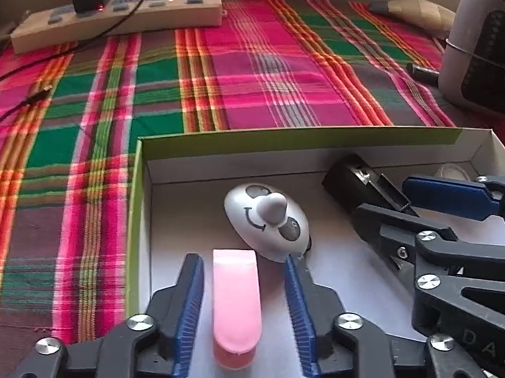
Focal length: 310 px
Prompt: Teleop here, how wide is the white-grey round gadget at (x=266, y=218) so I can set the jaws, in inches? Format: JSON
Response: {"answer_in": 1.1}

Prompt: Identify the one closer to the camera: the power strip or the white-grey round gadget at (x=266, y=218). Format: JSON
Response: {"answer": "white-grey round gadget"}

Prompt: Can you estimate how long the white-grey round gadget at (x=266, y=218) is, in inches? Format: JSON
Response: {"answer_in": 1.7}

